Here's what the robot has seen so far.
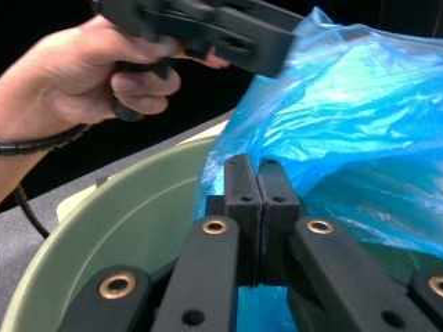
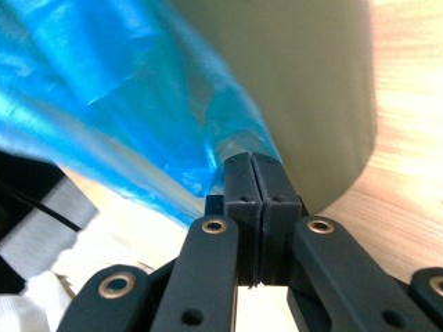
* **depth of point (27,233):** 1.429 metres
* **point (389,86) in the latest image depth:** 0.221 metres
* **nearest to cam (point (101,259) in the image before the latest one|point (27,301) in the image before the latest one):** point (27,301) in the image before the latest one
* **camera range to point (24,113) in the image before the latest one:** 0.237 metres
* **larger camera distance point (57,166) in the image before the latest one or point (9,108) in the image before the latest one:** point (57,166) in the image before the latest one
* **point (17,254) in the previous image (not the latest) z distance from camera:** 1.291 metres
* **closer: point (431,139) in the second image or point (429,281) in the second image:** point (429,281) in the second image
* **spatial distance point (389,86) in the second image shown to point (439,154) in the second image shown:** 0.070 metres
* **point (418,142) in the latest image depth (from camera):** 0.184 metres
